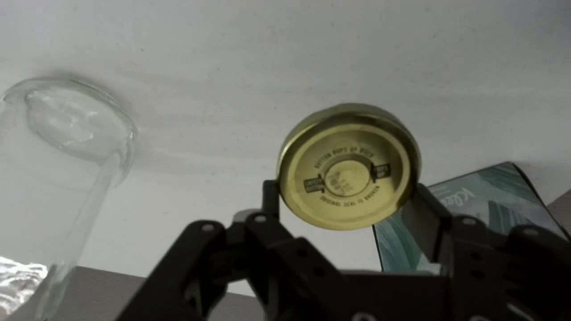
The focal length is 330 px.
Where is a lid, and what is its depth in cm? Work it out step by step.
Location: (349, 174)
Endpoints: (279, 183), (417, 150)
Apparent size = √((417 - 279)² + (183 - 150)²) = 142 px
True size ≈ 6.7 cm
Distance from the camera = focal length · true size / apparent size = 330 · 6.7 / 142 = 15.6 cm
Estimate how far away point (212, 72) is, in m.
0.209
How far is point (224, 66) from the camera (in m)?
0.206
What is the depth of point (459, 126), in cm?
23.3
